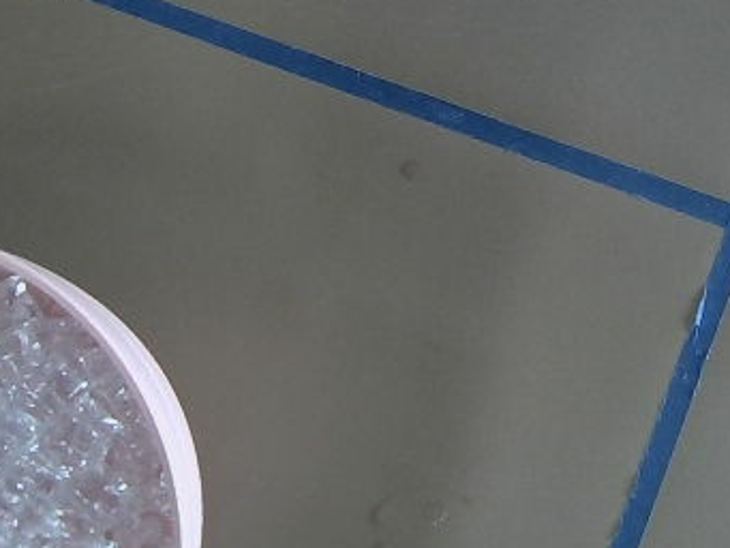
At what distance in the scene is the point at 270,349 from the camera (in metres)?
0.406

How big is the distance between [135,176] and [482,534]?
19.9 centimetres

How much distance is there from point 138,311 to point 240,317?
1.66 inches

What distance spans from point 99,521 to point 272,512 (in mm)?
68

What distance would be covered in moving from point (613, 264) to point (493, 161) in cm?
6.2

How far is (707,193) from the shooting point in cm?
37.4

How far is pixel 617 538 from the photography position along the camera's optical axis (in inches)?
15.20

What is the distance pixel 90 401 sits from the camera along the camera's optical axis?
0.374 meters

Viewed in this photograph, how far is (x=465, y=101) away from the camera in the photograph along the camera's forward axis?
1.273 ft

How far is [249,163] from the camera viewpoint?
0.404 meters

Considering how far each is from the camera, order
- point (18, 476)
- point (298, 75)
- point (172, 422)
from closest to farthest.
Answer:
point (172, 422) < point (18, 476) < point (298, 75)

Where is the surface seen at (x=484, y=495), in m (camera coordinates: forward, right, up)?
(0.394, 0.047, -0.087)

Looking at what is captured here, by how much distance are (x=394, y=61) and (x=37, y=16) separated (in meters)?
0.150

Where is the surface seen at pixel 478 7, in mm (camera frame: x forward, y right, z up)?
(385, 45, 106)

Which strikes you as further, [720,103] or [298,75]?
[298,75]

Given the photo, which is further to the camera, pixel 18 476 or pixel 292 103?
pixel 292 103

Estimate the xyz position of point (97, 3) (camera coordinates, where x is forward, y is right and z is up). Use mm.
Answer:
(412, -109, 111)

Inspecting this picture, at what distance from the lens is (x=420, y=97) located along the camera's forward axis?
39.1 centimetres

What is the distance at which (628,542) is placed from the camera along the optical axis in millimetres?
386

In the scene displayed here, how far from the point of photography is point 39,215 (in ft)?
1.375

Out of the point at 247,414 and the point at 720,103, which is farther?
the point at 247,414

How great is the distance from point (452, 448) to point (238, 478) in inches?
3.40

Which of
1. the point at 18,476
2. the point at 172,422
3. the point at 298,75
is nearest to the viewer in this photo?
the point at 172,422
